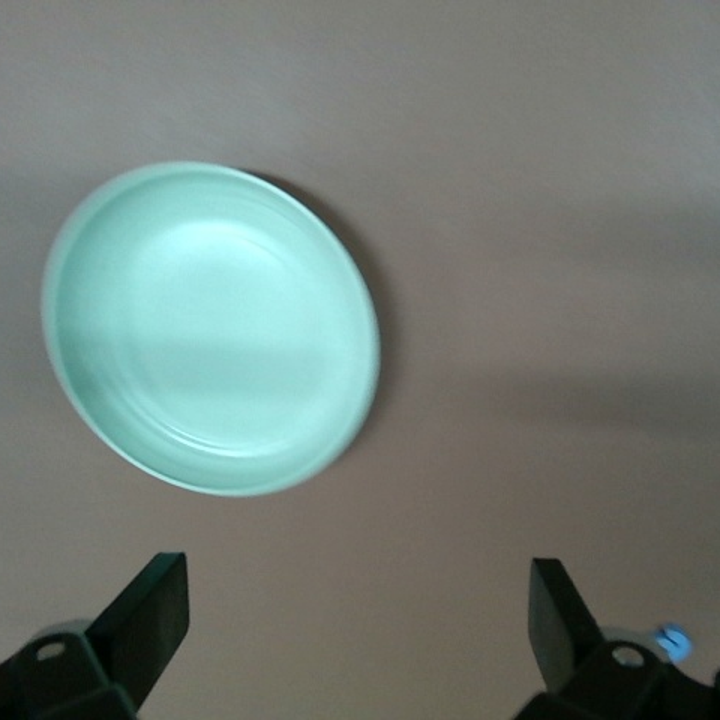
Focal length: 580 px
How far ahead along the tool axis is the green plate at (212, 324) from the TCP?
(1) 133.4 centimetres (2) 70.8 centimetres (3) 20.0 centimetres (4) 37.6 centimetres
(3) 20.0 centimetres
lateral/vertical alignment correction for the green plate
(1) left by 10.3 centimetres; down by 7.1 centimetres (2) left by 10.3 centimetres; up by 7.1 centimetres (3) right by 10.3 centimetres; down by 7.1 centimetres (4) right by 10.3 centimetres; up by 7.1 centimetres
(2) left by 10.3 centimetres; up by 7.1 centimetres
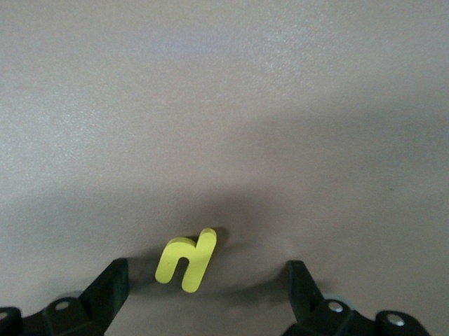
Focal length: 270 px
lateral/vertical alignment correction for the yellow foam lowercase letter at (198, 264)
Left by 0.3 centimetres; up by 1.9 centimetres
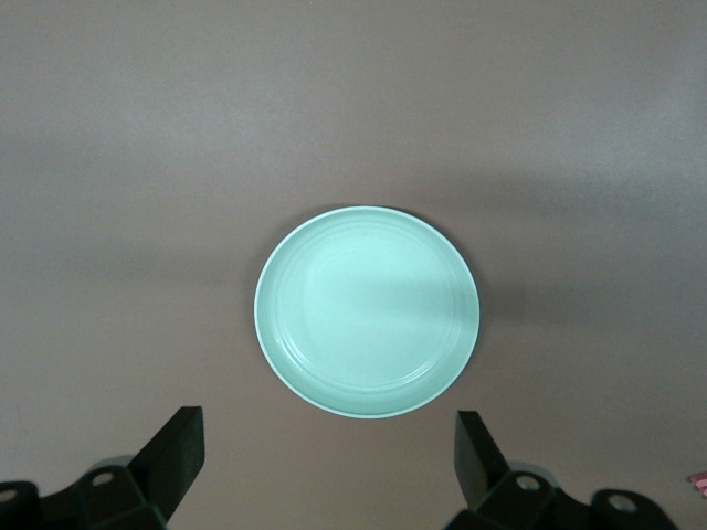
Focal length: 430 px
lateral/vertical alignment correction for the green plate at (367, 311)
Right by 1.9 centimetres; up by 0.2 centimetres
